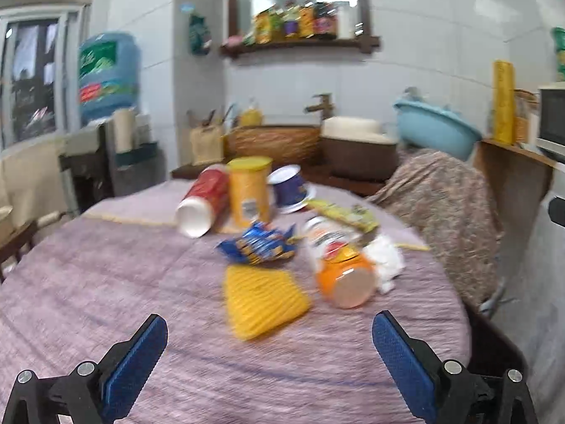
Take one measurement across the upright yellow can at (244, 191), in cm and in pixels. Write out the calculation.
Actual size ~ 6.4 cm
Opposite edges: (230, 193), (268, 190)
Size in pixels = sqrt((268 - 230)**2 + (193 - 190)**2) = 38 px
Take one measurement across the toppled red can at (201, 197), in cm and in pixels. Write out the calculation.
Actual size ~ 6.7 cm
Opposite edges: (189, 189), (222, 212)
Size in pixels = sqrt((222 - 189)**2 + (212 - 189)**2) = 40 px
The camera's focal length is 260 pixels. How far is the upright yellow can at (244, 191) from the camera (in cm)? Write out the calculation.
Distance from the camera = focal length * actual size / size in pixels = 260 * 6.4 / 38 = 43.8 cm
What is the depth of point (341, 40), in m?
0.796
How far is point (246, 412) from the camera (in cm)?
16.2
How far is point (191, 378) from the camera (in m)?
0.188
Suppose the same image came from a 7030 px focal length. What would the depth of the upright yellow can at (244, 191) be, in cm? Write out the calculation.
Distance from the camera = focal length * actual size / size in pixels = 7030 * 6.4 / 38 = 1184.0 cm
